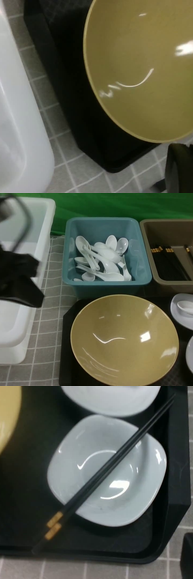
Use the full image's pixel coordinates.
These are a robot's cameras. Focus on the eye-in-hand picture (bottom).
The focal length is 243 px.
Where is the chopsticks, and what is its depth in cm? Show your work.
Position in the image: (108, 466)
Opposite edges: (31, 550), (164, 403)
Span in pixels = √((164 - 31)² + (550 - 403)²) = 198 px
True span ≈ 22.6 cm
Distance = focal length · true span / span in pixels = 243 · 22.6 / 198 = 27.7 cm
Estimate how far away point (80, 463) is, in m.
0.295
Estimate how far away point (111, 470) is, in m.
0.275
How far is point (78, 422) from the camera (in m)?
0.284
